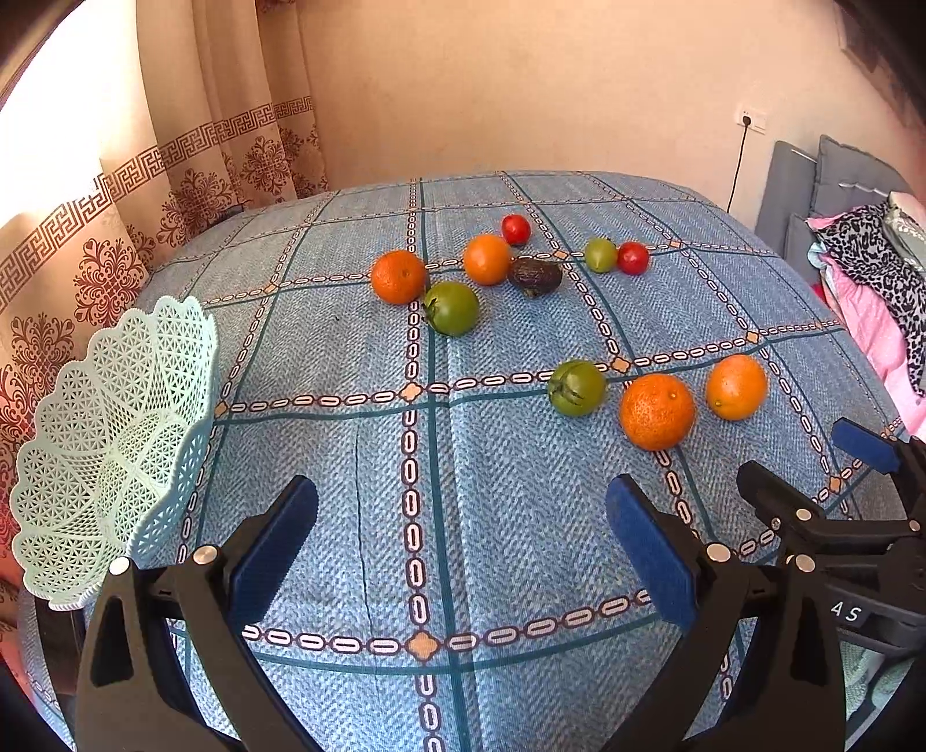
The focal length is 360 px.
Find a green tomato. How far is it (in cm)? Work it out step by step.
Pixel: (577, 384)
Endpoints: (557, 368), (596, 407)
Apparent span = √((596 − 557)² + (407 − 368)²) = 55 px
Actual span ≈ 2.7 cm
Depth = focal length × actual span ÷ apparent span = 360 × 2.7 ÷ 55 = 17.7 cm
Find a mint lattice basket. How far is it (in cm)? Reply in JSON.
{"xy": [152, 384], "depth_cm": 19.0}
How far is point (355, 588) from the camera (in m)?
0.13
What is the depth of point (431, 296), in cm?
20.8
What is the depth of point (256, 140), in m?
0.53
